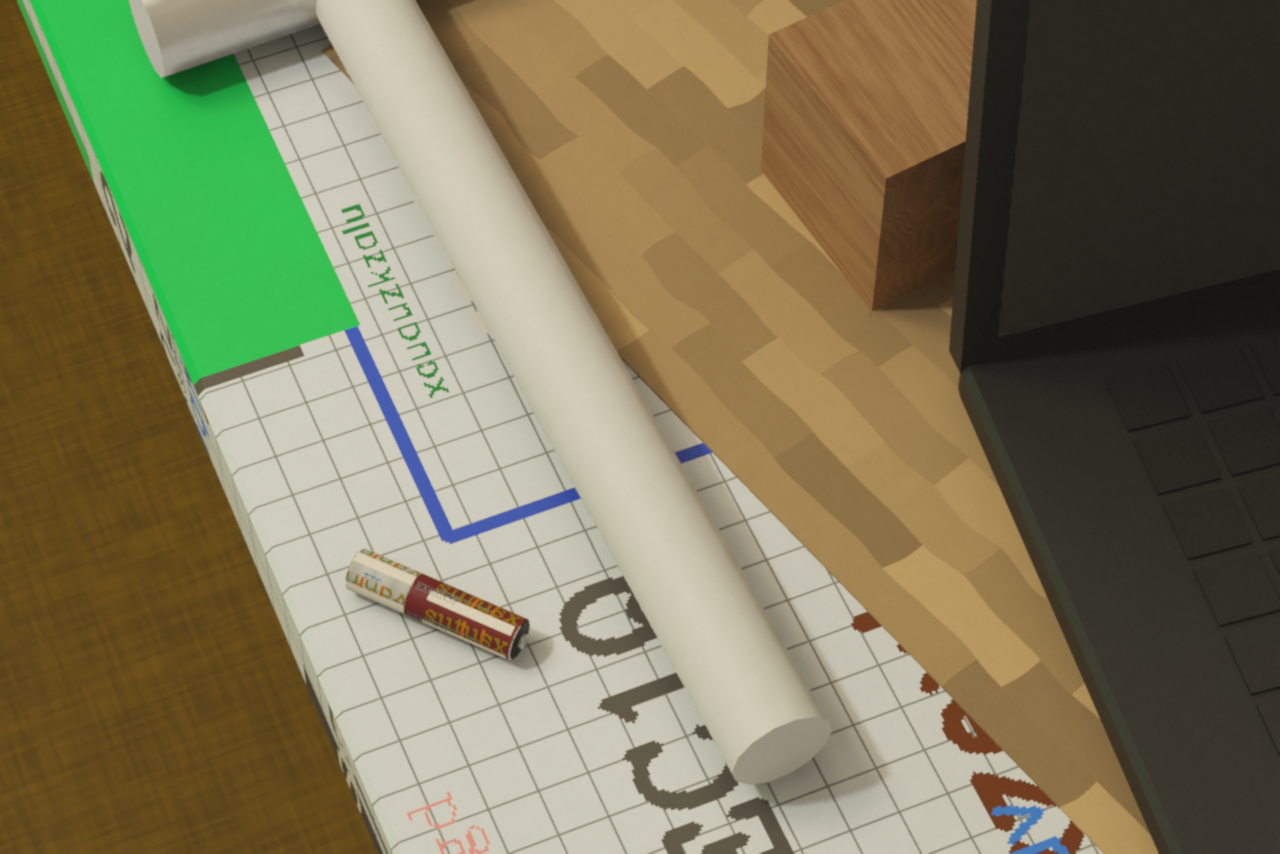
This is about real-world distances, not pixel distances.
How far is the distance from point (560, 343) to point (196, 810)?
0.97 metres

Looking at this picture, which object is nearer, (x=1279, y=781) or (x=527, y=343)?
(x=1279, y=781)

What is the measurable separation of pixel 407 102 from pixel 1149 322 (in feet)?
0.64

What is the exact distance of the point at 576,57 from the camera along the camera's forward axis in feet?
2.87

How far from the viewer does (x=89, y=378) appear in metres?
1.87

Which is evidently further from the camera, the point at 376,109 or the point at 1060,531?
the point at 376,109

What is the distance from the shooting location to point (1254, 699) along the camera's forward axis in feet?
2.46

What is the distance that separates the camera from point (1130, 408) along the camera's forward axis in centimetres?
79.6

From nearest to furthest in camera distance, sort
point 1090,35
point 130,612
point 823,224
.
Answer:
point 1090,35, point 823,224, point 130,612

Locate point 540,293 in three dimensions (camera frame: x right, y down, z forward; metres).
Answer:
(-0.024, -0.032, 0.799)

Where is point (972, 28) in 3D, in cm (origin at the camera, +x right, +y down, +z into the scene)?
(8.2, -9.8, 81.2)

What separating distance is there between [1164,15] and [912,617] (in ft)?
0.50

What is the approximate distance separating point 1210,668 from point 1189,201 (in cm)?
11.2

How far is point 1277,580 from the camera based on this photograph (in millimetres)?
770

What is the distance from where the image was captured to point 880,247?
80.8 cm

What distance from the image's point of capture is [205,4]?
85.4 cm

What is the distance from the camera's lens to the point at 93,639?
176.9 centimetres

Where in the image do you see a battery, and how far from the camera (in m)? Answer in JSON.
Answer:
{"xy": [437, 604], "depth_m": 0.768}
